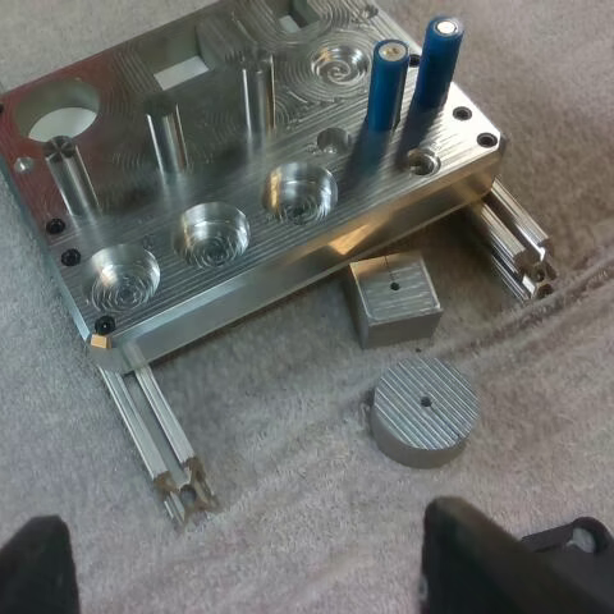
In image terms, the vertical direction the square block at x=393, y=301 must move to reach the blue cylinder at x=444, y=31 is up.
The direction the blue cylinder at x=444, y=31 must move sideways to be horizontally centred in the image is left.
